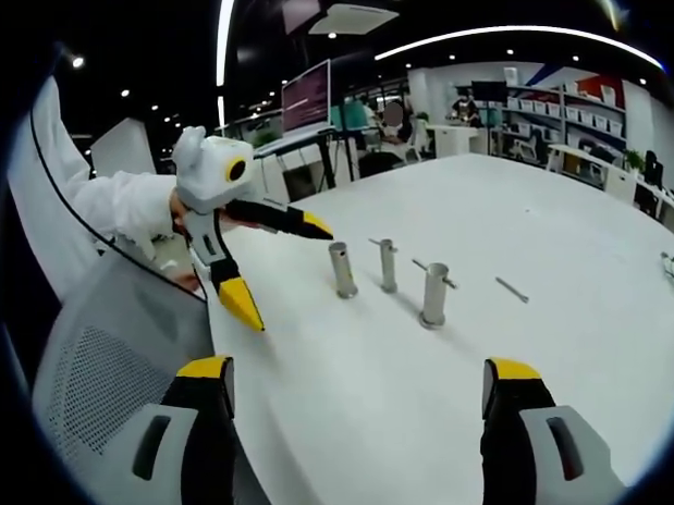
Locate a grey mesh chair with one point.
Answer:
[106,374]

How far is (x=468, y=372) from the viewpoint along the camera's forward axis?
15.2 centimetres

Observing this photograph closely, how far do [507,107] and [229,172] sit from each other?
5.792 metres

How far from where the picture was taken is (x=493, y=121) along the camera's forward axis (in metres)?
2.786

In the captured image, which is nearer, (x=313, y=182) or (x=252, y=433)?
(x=252, y=433)

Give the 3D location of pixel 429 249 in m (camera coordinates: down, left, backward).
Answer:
(-0.005, -0.132, -0.315)

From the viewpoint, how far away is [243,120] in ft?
14.342

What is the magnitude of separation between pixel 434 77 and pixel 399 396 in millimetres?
6380

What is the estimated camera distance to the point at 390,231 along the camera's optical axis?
0.383 metres

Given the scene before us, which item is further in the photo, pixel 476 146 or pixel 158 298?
pixel 476 146

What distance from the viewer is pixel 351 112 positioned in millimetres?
1687

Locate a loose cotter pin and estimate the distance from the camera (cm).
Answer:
(513,288), 21.2 cm

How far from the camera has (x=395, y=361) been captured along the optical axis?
0.597 ft

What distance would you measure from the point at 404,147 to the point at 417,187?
205.3 cm

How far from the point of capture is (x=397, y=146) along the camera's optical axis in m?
2.266

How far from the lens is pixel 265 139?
2.832 meters

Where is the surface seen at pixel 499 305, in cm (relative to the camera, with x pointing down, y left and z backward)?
(5.6, -17.4, -20.2)

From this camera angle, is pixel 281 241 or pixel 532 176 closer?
pixel 281 241

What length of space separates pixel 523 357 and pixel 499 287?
9.8cm
